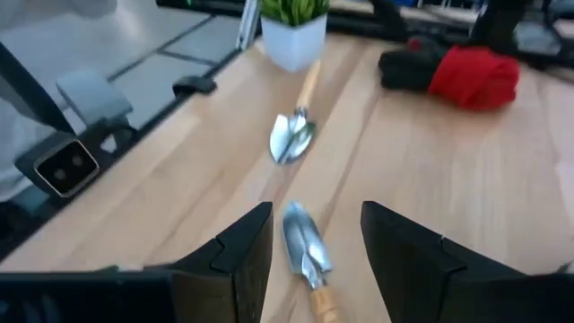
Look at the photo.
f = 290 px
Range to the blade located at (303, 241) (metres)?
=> 0.227
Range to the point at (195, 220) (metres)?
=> 0.254
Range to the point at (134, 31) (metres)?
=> 2.317
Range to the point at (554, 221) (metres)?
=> 0.242
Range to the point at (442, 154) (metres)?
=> 0.298
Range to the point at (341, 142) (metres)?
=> 0.315
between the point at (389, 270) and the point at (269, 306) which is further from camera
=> point at (269, 306)
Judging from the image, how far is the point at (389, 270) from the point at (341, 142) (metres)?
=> 0.240
